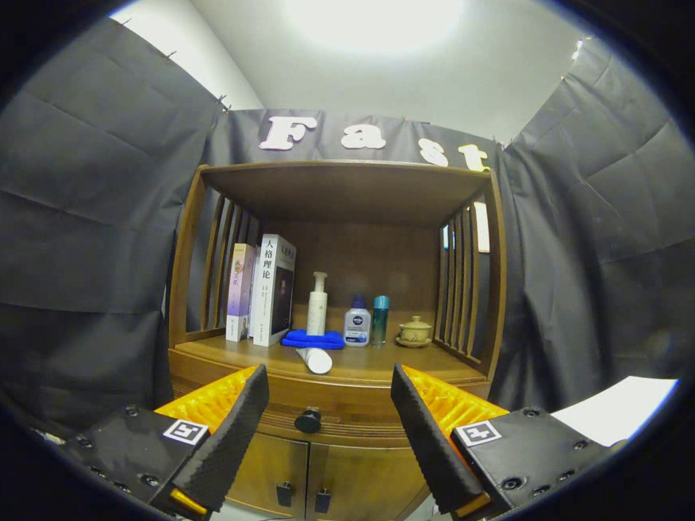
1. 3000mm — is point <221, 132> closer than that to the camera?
yep
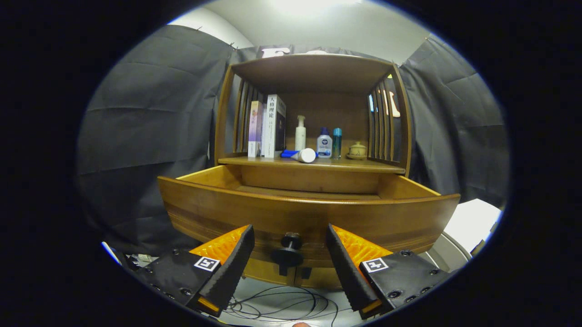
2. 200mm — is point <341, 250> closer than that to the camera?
yep
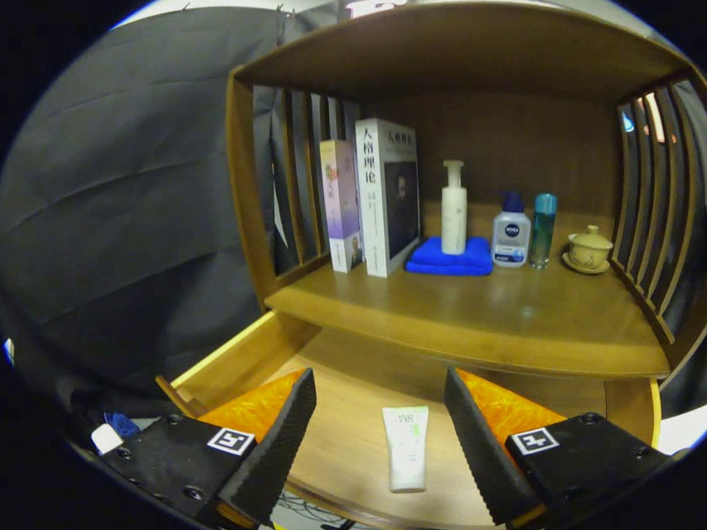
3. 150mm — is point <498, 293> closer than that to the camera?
nope
